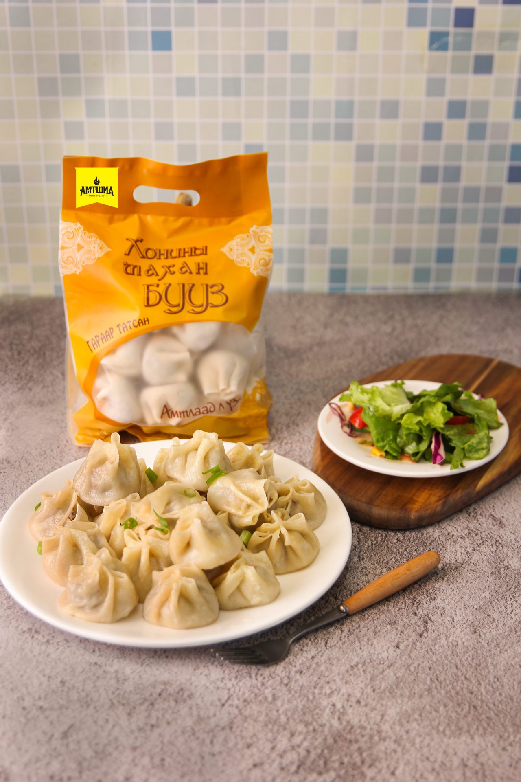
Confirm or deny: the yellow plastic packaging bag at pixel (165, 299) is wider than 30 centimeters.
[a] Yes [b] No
[b]
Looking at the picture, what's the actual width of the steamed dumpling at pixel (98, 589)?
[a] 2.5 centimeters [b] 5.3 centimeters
[b]
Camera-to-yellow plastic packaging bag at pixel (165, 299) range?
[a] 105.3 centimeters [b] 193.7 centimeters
[a]
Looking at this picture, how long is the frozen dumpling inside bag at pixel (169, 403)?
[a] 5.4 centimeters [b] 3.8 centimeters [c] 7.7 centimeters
[a]
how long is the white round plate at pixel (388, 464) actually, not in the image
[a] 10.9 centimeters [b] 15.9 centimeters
[b]
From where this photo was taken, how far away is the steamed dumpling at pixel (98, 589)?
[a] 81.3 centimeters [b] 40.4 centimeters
[a]
